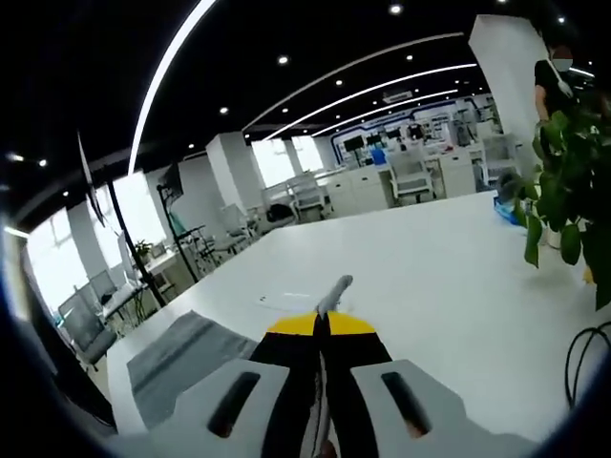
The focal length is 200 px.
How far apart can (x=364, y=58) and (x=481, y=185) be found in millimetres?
2830

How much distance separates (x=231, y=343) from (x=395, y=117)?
6.92 m

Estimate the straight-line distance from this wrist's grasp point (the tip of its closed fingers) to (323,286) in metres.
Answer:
0.37

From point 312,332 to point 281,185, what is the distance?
3147 mm

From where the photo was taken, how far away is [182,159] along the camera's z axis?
437.3 cm

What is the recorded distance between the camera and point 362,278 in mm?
458

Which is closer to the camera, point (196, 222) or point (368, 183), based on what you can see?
point (368, 183)

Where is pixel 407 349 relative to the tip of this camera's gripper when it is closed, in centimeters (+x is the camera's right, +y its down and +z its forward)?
(12.1, 13.1, 10.2)

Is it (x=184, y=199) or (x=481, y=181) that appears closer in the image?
(x=481, y=181)

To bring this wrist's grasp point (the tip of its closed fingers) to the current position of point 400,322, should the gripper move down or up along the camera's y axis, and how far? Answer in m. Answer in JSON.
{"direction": "down", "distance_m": 0.112}

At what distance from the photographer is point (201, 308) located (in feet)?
1.77

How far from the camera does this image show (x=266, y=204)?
3.10m

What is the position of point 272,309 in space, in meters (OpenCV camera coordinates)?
(-0.105, 0.212, 0.450)

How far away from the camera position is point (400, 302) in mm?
331

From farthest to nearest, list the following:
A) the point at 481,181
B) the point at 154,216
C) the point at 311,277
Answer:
the point at 154,216 > the point at 481,181 > the point at 311,277

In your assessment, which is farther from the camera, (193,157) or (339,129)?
(339,129)

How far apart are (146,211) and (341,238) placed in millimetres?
4953

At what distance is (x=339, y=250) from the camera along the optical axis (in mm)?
644

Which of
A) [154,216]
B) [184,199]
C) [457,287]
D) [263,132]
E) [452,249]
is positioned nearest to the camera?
[457,287]

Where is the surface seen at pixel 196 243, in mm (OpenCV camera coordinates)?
(-1458, 264, 2144)

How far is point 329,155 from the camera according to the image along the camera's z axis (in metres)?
6.09

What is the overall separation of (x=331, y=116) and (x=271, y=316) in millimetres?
6324

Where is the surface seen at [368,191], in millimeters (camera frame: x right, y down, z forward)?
(681, -398, 2536)

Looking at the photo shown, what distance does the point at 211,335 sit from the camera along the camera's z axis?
39.4 cm

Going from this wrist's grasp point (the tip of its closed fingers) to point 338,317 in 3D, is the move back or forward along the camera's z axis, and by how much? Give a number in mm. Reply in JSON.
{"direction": "back", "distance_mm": 28}

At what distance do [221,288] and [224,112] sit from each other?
3852 millimetres

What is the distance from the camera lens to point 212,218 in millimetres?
4756
